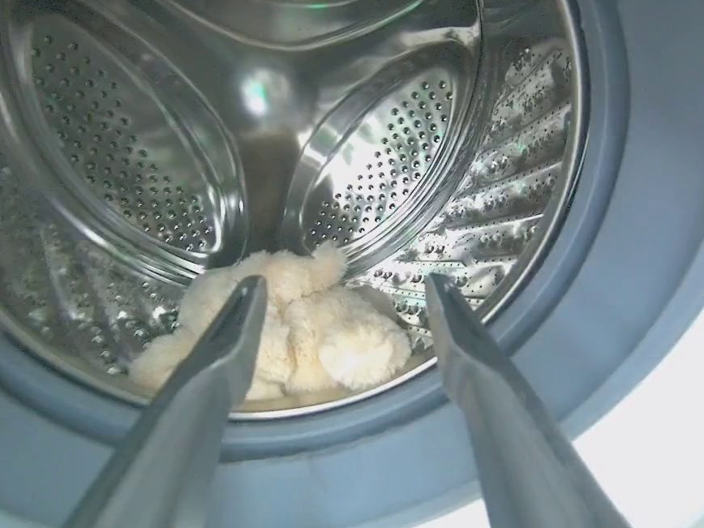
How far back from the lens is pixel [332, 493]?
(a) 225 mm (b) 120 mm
a
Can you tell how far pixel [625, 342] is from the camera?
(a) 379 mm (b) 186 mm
b
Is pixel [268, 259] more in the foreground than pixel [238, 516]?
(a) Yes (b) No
b
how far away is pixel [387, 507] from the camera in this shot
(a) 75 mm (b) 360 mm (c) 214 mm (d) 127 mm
c
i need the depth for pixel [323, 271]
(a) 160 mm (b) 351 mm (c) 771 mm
b
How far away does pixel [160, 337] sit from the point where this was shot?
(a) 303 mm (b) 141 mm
a
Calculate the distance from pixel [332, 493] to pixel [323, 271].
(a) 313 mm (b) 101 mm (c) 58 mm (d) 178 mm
d
